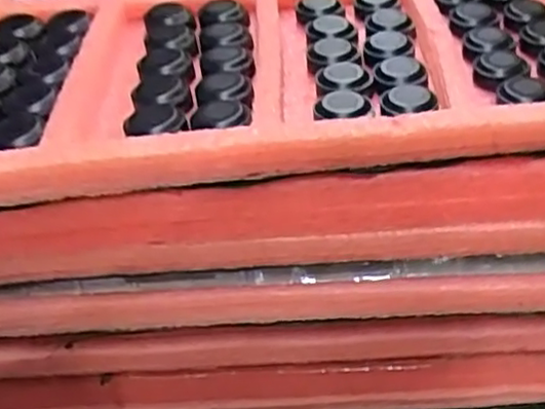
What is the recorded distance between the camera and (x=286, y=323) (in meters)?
0.393

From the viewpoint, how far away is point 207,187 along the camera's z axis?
338 millimetres

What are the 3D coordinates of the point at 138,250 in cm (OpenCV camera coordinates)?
(-6.8, 2.5, 37.1)

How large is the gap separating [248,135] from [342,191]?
5.3cm

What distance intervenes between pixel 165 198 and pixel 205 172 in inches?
1.09

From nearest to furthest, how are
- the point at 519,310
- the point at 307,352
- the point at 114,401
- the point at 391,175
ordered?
the point at 391,175 < the point at 519,310 < the point at 307,352 < the point at 114,401

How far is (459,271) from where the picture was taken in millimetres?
374

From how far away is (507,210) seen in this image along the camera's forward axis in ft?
1.114

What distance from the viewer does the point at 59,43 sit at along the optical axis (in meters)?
0.432

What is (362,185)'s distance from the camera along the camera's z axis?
337 millimetres

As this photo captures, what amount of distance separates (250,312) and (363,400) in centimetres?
12.3

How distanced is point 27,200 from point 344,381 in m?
0.223

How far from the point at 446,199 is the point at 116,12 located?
0.255 m

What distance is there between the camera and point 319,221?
35.1cm

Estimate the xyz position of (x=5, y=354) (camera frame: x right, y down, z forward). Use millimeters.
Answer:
(-152, 89, 424)

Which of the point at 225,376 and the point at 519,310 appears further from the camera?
the point at 225,376

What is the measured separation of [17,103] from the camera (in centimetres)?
38.4

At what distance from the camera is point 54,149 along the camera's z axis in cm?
33.7

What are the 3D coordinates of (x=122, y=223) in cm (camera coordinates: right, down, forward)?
(-7.2, 1.1, 35.8)

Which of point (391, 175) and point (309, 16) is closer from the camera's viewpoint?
point (391, 175)

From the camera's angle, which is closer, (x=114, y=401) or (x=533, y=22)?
(x=533, y=22)

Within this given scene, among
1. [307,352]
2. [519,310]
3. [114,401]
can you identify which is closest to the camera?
[519,310]

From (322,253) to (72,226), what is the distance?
0.408ft
